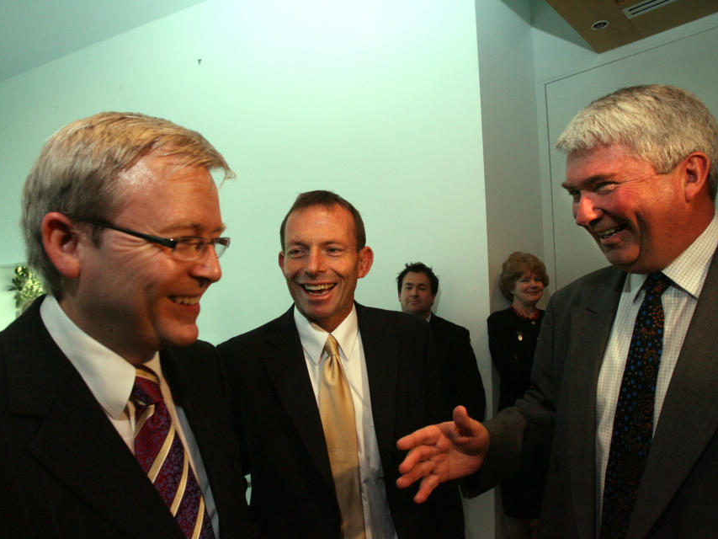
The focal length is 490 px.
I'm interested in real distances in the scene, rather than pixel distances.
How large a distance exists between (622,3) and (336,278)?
259cm

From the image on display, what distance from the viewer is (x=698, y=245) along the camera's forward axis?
52.0 inches

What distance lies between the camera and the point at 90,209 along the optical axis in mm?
954

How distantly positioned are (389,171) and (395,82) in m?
0.62

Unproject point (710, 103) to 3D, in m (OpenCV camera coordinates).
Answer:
(2.23, -1.06, 3.17)

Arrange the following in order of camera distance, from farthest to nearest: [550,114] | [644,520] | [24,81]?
[24,81]
[550,114]
[644,520]

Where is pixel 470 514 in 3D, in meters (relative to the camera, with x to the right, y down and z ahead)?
(0.67, 1.47, 2.95)

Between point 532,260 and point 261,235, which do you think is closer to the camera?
point 532,260

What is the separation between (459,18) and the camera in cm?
316

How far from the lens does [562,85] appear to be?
3694 mm

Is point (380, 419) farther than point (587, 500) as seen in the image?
Yes

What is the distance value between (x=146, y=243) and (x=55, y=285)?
24 cm

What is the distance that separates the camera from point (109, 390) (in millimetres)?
974

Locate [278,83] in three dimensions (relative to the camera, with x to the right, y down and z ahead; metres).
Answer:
(-0.66, -1.51, 3.93)

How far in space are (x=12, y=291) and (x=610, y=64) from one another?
6662 millimetres

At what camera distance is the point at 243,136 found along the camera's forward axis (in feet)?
13.5

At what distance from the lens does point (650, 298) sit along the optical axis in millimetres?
1380

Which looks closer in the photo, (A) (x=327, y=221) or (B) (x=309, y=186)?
(A) (x=327, y=221)

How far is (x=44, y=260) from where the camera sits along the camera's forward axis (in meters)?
1.01

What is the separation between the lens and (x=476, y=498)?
2916 mm

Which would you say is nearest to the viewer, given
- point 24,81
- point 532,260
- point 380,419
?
point 380,419

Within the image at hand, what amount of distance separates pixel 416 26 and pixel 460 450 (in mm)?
2874

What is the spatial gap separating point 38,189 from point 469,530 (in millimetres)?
2956
